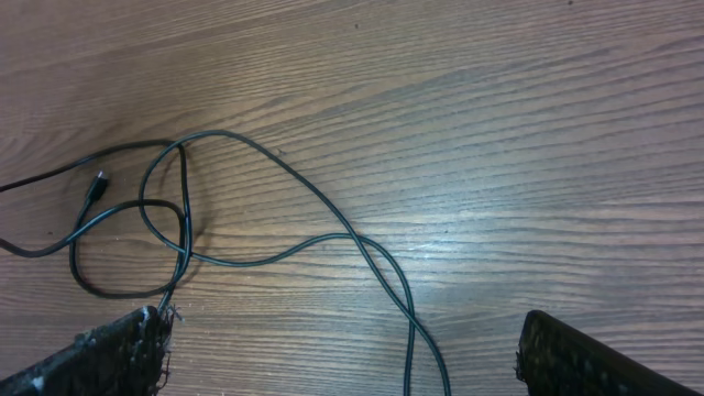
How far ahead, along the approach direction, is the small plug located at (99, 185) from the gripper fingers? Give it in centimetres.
It's 25.1 cm.
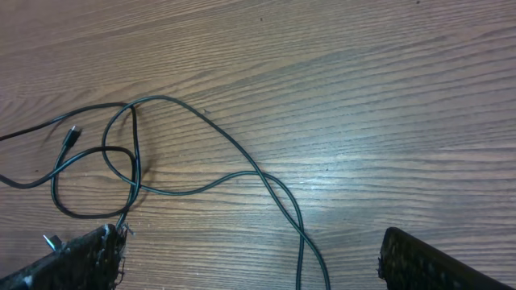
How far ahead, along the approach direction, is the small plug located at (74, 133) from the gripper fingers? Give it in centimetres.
It's 25.5 cm.
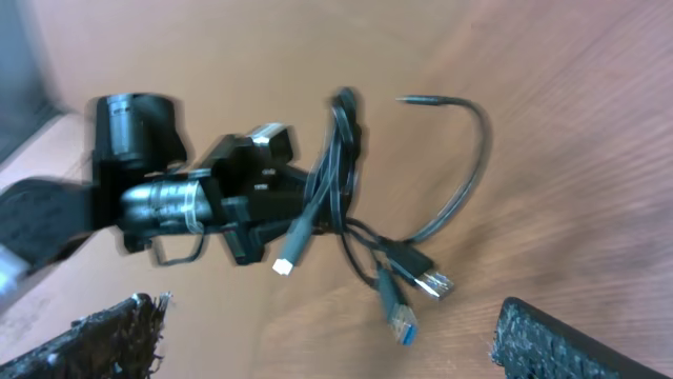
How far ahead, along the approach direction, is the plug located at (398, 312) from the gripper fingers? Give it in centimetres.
It's 3.9 cm.
